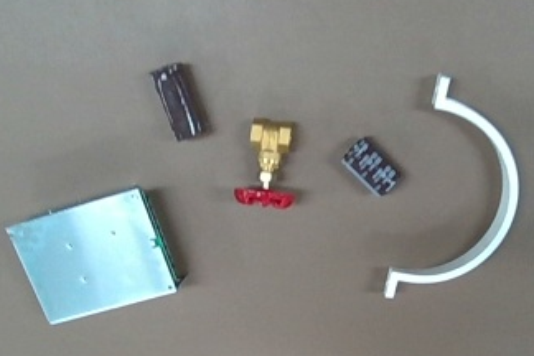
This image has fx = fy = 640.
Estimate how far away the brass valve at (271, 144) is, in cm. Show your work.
Physical size ≈ 5.0 cm
Opposite edges: (271, 121), (271, 180)
Apparent size = 180 − 121 = 59 px
Depth = focal length × physical size / apparent size = 640 × 5.0 / 59 = 54.2 cm
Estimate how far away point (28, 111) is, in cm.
56.8
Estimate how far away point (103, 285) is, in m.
0.577
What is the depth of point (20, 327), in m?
0.635
